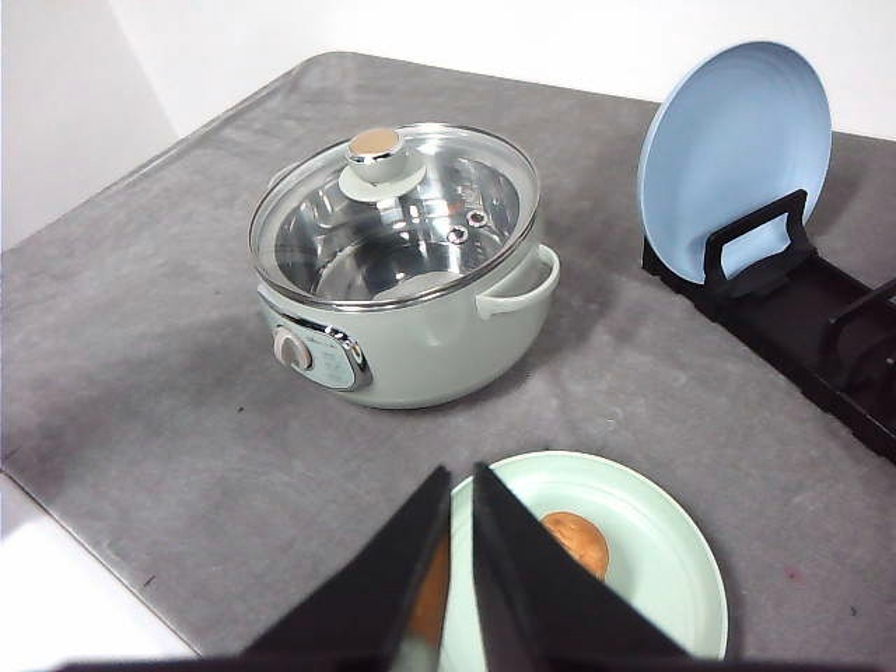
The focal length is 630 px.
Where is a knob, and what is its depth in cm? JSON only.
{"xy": [290, 350], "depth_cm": 48.7}
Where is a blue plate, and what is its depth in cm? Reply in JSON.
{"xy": [738, 139], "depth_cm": 54.7}
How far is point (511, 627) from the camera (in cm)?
7.8
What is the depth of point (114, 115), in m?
1.462
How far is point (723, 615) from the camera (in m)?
0.383
